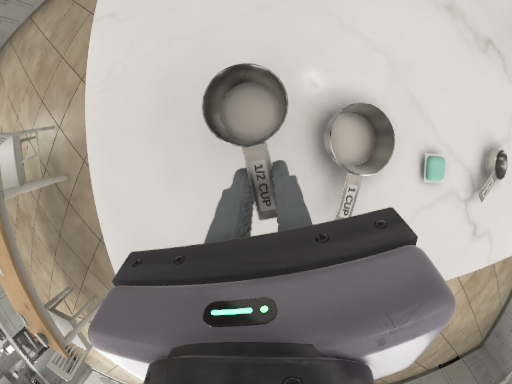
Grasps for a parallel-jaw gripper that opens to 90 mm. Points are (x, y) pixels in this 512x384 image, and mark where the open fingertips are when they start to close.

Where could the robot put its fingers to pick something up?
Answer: [[427, 188], [434, 147]]

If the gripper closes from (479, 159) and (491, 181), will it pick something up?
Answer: No

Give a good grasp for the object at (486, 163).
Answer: [[473, 178], [478, 200]]

